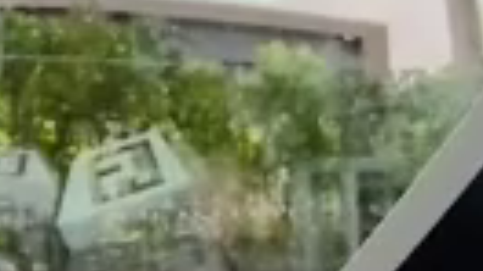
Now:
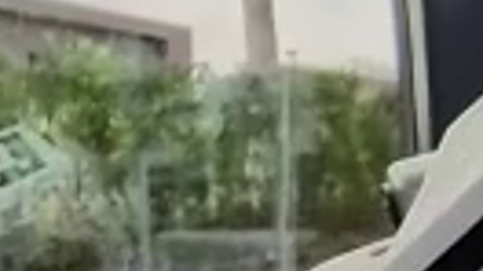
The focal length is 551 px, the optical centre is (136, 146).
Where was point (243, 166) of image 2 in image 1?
hidden
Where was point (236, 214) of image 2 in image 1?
hidden
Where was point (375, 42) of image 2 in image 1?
out of view
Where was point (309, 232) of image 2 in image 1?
out of view
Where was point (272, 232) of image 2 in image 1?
out of view
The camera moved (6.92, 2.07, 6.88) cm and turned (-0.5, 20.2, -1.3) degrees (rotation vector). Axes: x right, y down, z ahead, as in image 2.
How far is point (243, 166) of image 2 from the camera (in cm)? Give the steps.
Match in image 1: hidden, so can't triangulate
Estimated depth ≈ 36.1 cm
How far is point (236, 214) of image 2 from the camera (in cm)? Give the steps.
Match in image 1: hidden, so can't triangulate
Estimated depth ≈ 35.8 cm
